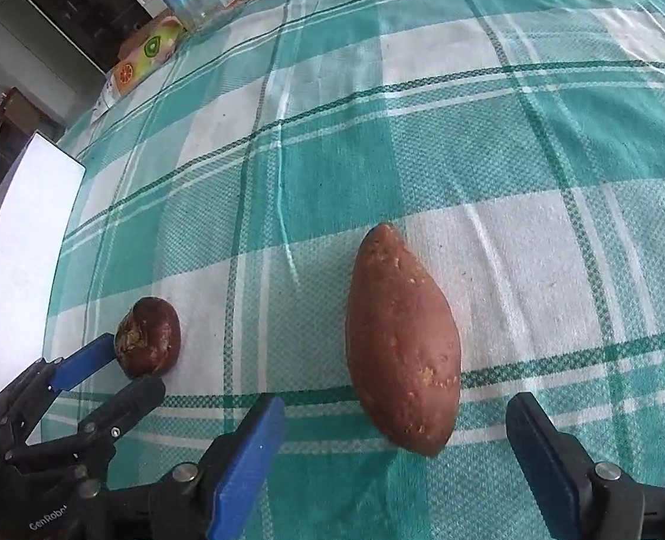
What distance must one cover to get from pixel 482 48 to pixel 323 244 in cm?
16.9

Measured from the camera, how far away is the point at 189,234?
23.0cm

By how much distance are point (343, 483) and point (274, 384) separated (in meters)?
0.06

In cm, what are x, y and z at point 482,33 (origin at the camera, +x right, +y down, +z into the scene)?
(9.6, -17.0, 20.1)

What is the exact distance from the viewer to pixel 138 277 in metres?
0.24

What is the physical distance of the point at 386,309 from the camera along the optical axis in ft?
0.40

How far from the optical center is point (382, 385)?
4.41 inches

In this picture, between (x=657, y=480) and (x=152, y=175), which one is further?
(x=152, y=175)

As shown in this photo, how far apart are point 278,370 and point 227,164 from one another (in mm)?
151

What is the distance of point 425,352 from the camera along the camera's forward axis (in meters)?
0.11

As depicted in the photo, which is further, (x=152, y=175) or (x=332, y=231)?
(x=152, y=175)

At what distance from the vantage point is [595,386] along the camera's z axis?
105mm

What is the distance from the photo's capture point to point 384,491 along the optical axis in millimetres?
123

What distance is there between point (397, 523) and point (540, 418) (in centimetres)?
7.6

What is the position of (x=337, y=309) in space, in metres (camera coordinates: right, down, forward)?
(0.002, 0.018, 0.162)

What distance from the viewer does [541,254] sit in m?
0.13

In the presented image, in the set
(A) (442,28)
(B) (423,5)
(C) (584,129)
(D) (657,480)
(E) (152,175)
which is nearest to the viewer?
(D) (657,480)

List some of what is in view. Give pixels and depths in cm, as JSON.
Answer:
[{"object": "reddish-brown sweet potato", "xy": [402, 356], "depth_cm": 11.2}]
